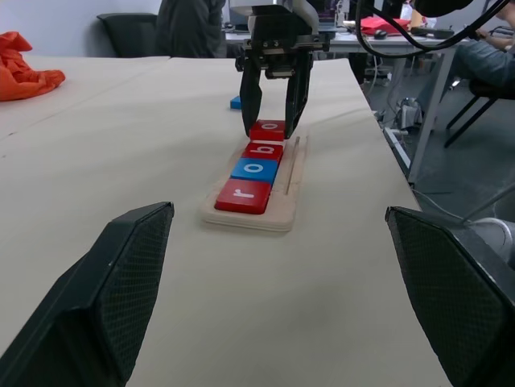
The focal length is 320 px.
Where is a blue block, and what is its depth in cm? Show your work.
Location: (256, 169)
Edge pixels: (235, 166), (276, 173)
Size in the image = sqrt((276 - 235)^2 + (173 - 166)^2) = 42 px
Physical size: about 3.1 cm
Distance from the camera = focal length * physical size / size in the image = 320 * 3.1 / 42 = 23.6 cm
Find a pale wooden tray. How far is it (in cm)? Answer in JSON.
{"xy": [278, 218], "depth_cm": 18.4}
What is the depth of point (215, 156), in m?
0.270
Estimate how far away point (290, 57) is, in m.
0.268
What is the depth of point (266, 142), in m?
0.281
